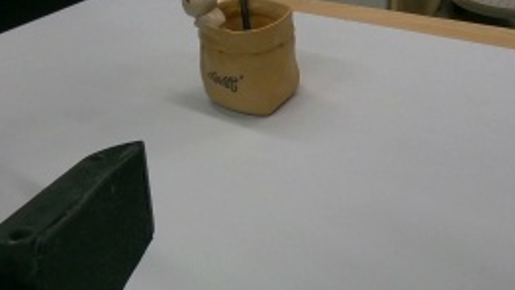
Width across the small tan pot, please.
1) 15.9 cm 2) 11.0 cm 3) 5.3 cm 4) 7.6 cm
4
Tell me the distance from the viewpoint to the small tan pot.
1) 112.2 cm 2) 206.9 cm 3) 33.0 cm 4) 60.9 cm
3
